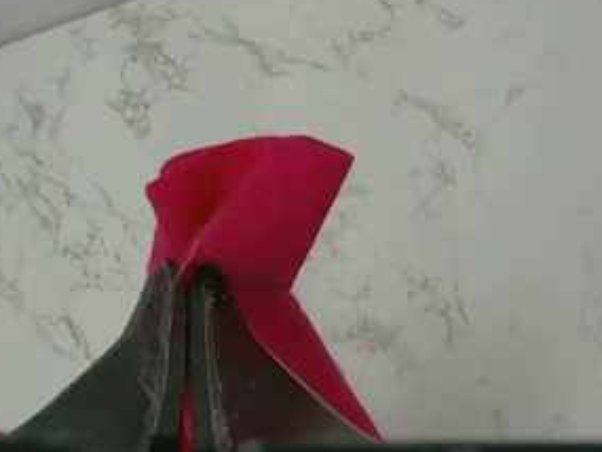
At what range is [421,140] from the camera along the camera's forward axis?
0.557 metres

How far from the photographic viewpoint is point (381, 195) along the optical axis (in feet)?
1.782

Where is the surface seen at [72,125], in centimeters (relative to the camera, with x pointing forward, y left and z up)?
(61.1, 17.4, 7.6)

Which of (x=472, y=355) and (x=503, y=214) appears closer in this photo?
(x=472, y=355)

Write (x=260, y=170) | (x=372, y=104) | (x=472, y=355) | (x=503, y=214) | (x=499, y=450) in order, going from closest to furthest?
(x=499, y=450)
(x=260, y=170)
(x=472, y=355)
(x=503, y=214)
(x=372, y=104)

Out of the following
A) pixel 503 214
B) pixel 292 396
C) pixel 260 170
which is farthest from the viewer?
pixel 503 214

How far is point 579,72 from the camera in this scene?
559mm

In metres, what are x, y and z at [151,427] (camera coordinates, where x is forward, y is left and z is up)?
(0.080, 0.015, -0.019)

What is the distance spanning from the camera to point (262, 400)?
89 millimetres

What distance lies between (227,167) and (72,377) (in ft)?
1.338

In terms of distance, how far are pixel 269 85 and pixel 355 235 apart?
0.449 feet

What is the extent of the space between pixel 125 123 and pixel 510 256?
0.286 m

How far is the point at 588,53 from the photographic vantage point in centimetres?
56.4

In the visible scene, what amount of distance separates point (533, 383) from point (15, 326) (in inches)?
12.86

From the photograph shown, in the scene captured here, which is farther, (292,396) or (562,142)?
(562,142)

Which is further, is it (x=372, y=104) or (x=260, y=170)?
(x=372, y=104)

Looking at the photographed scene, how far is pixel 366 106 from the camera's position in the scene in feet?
1.887

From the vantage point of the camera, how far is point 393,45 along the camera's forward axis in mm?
594

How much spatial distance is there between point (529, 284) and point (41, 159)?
1.154 feet

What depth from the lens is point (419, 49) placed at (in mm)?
588

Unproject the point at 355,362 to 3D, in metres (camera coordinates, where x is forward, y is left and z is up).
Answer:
(0.498, -0.031, -0.079)

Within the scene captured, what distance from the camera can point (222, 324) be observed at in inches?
4.53
